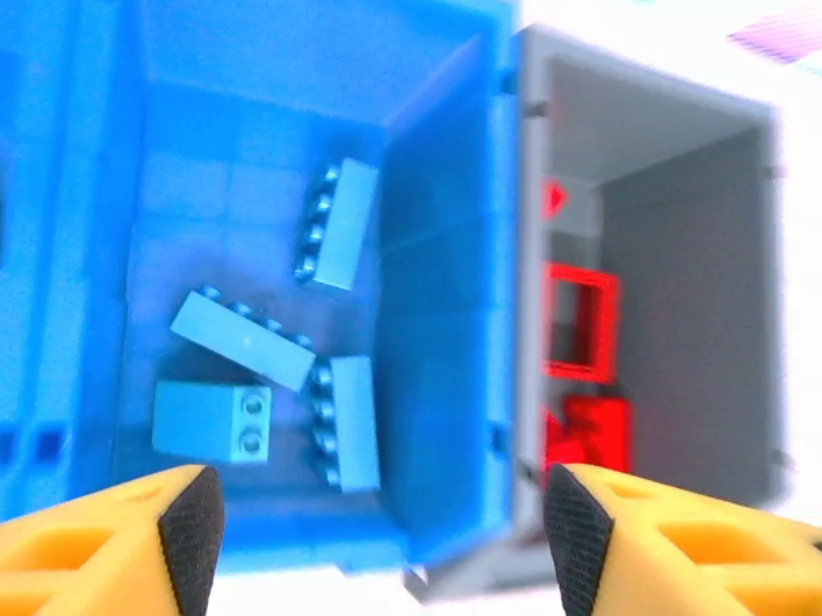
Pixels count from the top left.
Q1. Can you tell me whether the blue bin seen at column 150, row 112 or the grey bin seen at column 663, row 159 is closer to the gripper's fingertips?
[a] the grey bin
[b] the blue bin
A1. b

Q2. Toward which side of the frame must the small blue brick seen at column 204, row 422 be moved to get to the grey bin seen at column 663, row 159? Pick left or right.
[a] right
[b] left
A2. a

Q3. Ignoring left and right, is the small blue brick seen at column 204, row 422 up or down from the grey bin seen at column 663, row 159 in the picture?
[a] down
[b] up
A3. a

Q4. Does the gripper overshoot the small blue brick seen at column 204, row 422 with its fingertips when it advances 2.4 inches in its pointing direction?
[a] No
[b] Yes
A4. a

